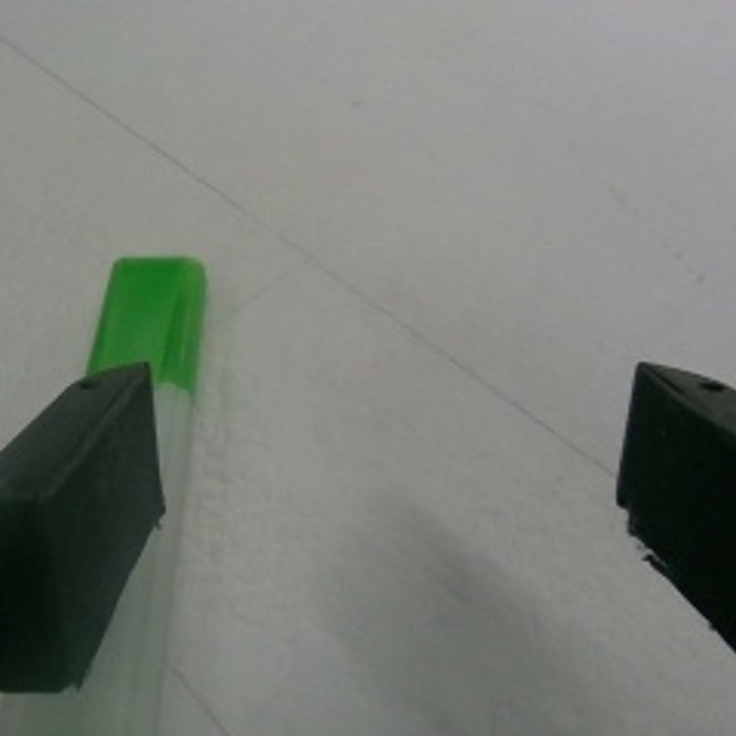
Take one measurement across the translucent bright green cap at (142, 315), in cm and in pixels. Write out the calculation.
Physical span ≈ 2.4 cm
Endpoints: (102, 308), (202, 327)
Span in the image = √((202 − 102)² + (327 − 308)²) = 102 px
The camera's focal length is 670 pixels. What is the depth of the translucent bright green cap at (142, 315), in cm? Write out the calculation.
Distance = focal length × physical span / span in the image = 670 × 2.4 / 102 = 15.8 cm
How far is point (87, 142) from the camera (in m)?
0.218
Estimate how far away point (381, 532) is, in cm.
14.2
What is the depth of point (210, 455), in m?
0.153
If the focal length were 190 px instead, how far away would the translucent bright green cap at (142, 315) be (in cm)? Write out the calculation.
Distance = focal length × physical span / span in the image = 190 × 2.4 / 102 = 4.5 cm
